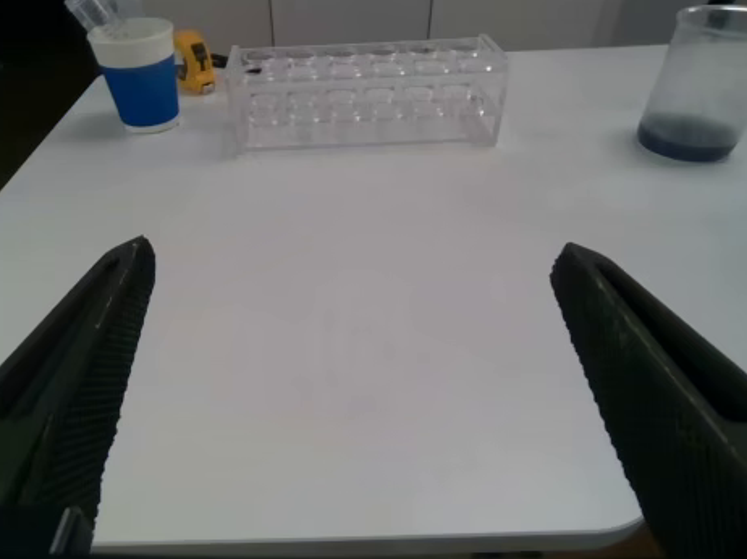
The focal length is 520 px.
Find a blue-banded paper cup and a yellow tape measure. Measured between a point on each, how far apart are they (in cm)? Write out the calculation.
Blue-banded paper cup: at (131, 50), depth ≈ 46.2 cm
Yellow tape measure: at (196, 78), depth ≈ 58.1 cm
Gap across the image ≈ 3.9 cm
Depth gap = 58.1 − 46.2 = 11.9 cm
Straight-line distance = √(gap across the image² + depth gap²) = √(3.9² + 11.9²) = 12.5 cm
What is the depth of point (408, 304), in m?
0.316
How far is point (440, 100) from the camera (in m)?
0.450
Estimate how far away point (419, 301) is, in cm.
31.6
